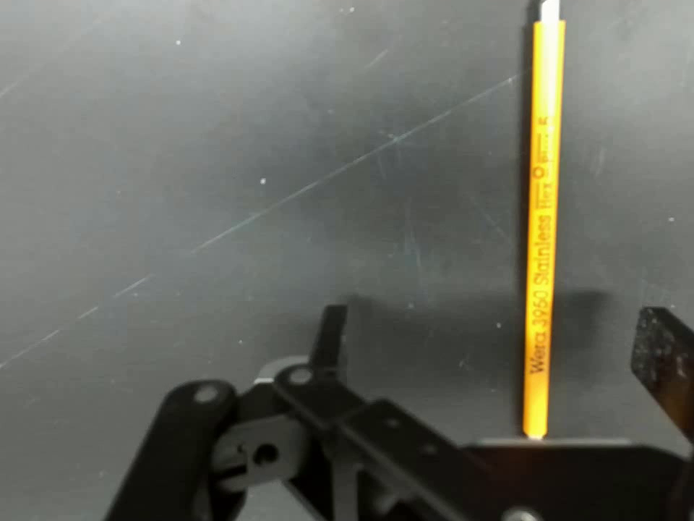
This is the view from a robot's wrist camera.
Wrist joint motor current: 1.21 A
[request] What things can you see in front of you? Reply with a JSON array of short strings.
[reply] ["hex key with a printed sleeve", "black gripper", "scratched dark surface"]
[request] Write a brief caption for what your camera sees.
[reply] A gripper above a tool on a scratched surface
[request] distance from camera to pixel (570, 447) (inches)?
[reply] Approx. 3.7in.
[request] I'm wondering how far pixel (570, 447) is from pixel (113, 487). In inches, please.
[reply] Approx. 7.0in.
[request] Checking: how far is the point at (543, 231) from my camera right now (inches)?
[reply] Approx. 6.1in.
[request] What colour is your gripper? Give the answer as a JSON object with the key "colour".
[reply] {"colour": "black"}
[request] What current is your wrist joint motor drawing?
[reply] My wrist joint motor is drawing 1.21 A.
